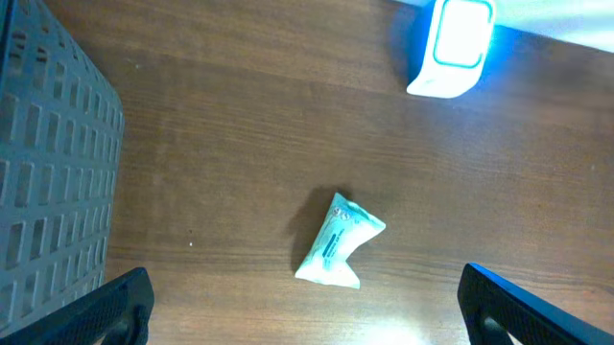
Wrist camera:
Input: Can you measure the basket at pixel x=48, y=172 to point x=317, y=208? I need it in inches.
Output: 11.9 inches
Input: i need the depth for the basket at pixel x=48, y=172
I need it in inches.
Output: 8.4 inches
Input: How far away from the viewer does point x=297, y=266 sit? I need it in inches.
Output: 17.0 inches
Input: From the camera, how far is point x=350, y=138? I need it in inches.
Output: 17.9 inches
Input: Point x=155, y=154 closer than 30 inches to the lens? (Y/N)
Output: Y
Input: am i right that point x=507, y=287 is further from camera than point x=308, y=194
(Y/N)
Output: N
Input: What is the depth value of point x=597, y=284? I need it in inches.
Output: 20.6 inches
